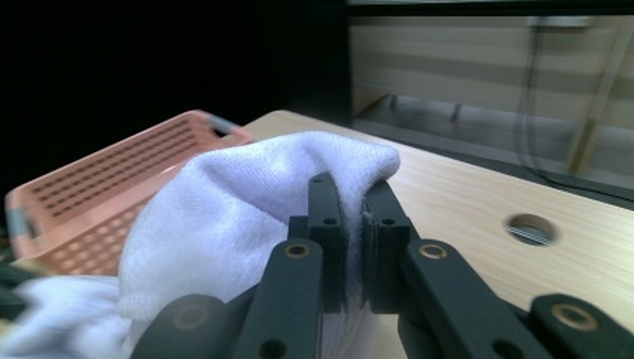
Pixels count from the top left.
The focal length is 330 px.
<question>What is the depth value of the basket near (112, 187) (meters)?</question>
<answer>~0.545 meters.</answer>
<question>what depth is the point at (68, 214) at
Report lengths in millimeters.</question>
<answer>~510 millimeters.</answer>
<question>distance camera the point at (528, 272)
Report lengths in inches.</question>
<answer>~12.4 inches.</answer>
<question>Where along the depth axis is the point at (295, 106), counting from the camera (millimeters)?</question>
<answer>~1274 millimeters.</answer>
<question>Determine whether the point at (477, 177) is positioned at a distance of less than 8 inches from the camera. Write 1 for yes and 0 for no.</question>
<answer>0</answer>
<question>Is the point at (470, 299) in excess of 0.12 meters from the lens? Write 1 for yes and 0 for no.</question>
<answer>0</answer>
